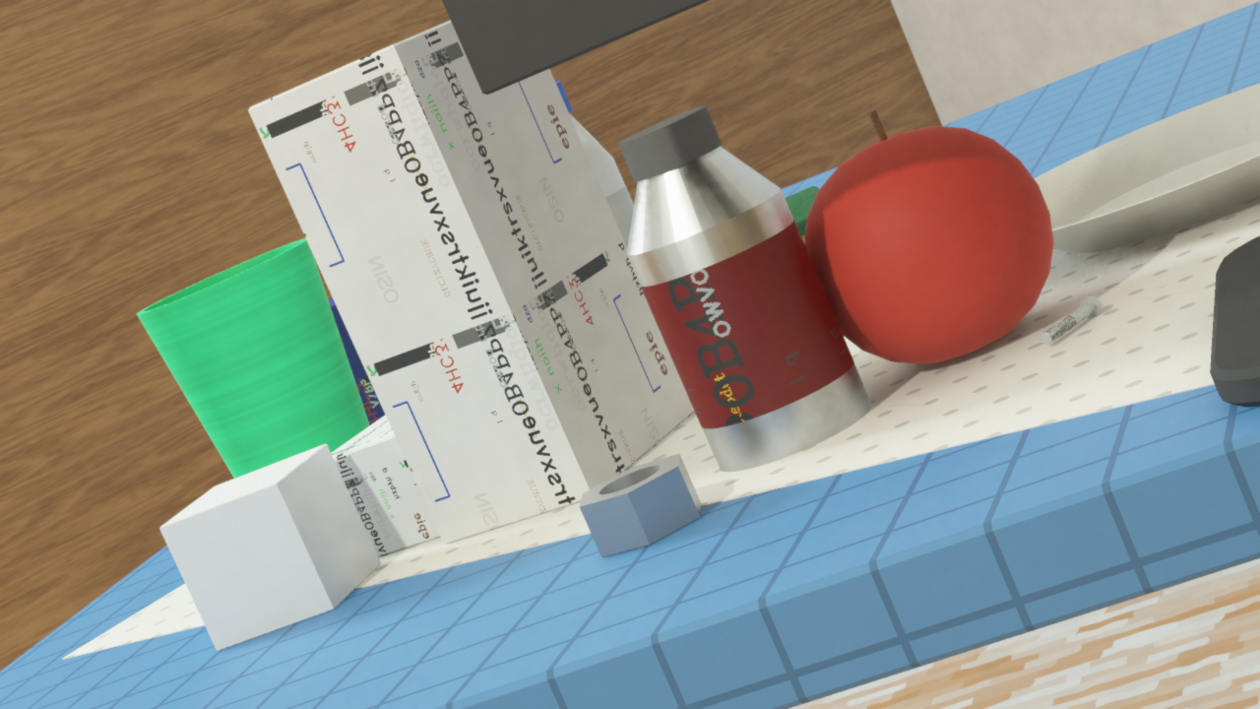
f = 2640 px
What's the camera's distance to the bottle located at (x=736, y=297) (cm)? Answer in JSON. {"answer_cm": 81}
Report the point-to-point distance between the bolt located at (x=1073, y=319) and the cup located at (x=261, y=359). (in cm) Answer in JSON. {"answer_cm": 35}
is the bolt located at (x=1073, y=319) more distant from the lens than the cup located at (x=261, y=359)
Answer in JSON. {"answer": false}
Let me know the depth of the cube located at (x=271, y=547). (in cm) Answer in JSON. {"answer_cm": 89}
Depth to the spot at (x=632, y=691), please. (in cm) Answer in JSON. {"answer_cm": 68}
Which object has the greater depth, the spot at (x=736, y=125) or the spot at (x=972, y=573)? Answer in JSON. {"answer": "spot at (x=736, y=125)"}
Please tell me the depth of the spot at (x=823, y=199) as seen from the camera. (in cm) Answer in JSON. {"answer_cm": 84}
